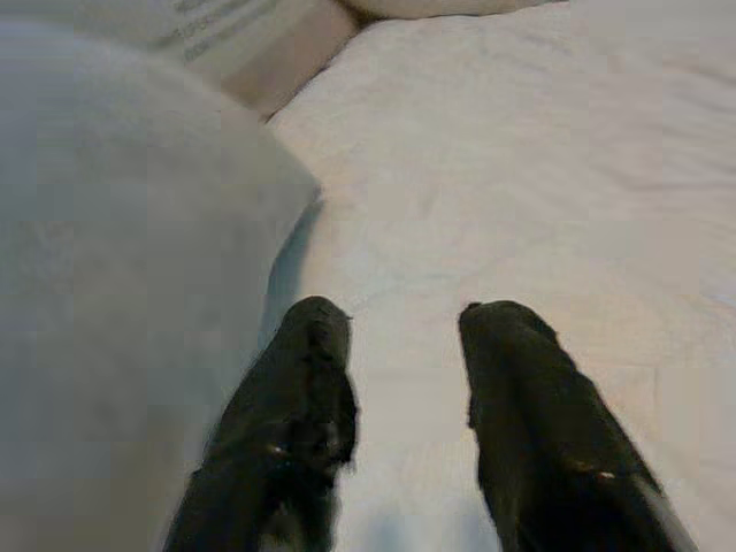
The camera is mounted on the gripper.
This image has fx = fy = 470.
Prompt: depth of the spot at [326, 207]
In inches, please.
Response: 16.2 inches

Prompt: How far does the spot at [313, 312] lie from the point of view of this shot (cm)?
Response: 8.9 centimeters

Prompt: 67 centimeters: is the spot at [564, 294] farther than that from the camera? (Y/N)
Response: N

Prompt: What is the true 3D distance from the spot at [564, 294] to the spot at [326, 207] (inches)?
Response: 8.4 inches

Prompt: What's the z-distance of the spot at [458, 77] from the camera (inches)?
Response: 23.7 inches

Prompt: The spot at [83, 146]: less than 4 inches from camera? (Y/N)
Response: N

